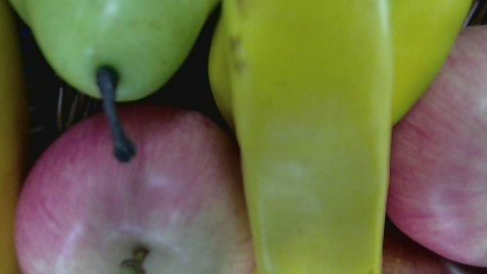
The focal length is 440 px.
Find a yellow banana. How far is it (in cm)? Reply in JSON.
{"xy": [310, 46], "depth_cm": 8.0}
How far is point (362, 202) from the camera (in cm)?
10.7
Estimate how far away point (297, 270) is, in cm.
12.1
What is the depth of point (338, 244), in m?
0.115
